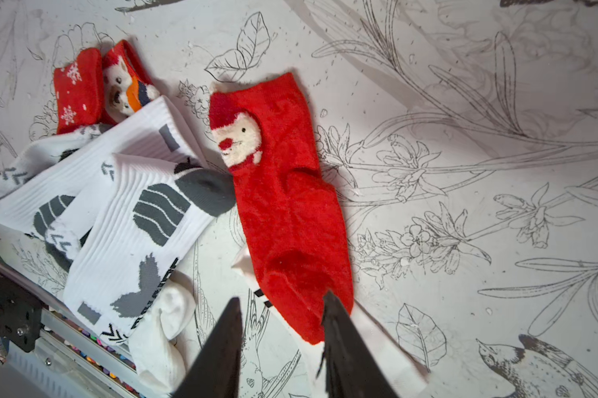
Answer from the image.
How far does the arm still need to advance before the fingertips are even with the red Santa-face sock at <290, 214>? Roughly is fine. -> 4 inches
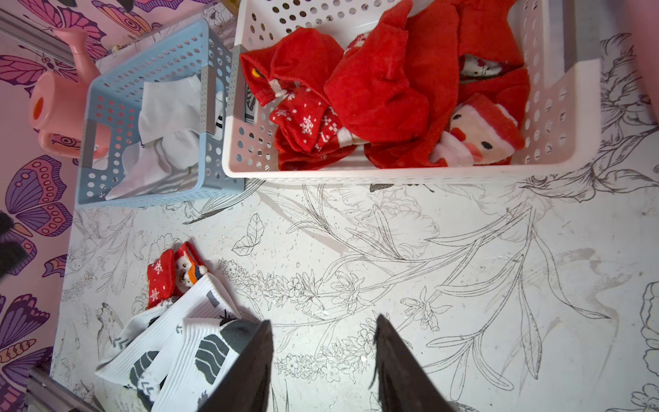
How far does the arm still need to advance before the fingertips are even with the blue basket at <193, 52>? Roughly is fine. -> 13 inches
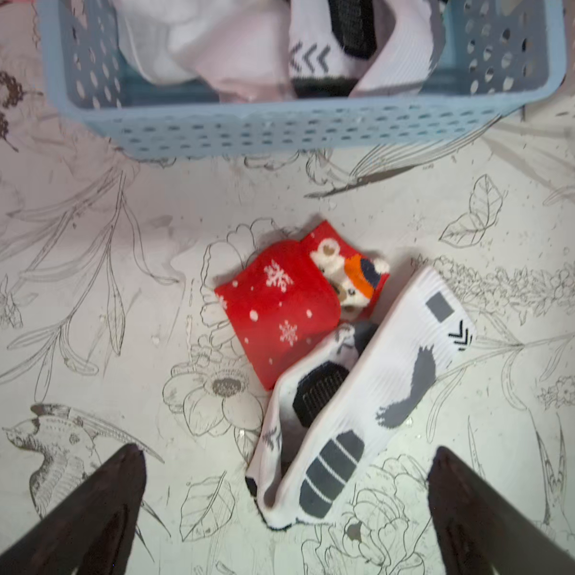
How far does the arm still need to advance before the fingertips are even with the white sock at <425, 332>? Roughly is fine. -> 6 inches
